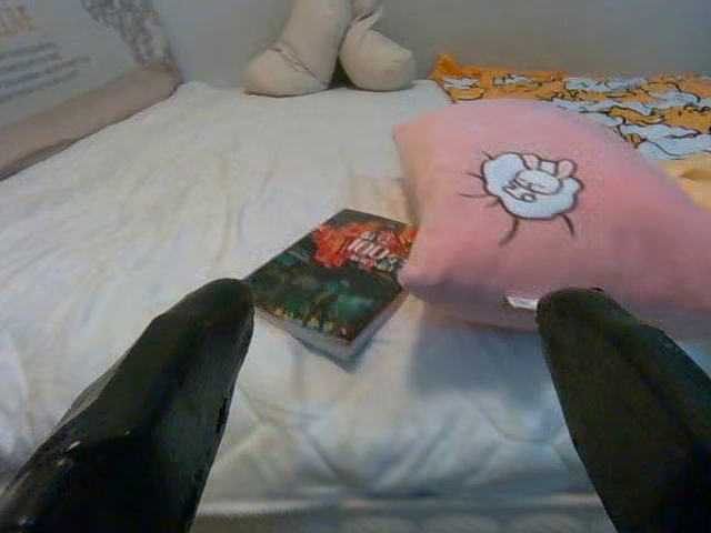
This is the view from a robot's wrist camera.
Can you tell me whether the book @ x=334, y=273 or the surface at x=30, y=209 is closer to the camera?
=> book @ x=334, y=273
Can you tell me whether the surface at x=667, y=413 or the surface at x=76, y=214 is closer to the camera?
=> surface at x=667, y=413
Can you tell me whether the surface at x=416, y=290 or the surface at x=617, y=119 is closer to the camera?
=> surface at x=416, y=290
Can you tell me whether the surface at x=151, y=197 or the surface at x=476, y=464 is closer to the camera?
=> surface at x=476, y=464
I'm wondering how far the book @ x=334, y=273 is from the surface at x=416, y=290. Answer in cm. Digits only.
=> 14.8
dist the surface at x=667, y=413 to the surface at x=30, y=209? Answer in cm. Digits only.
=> 75.2
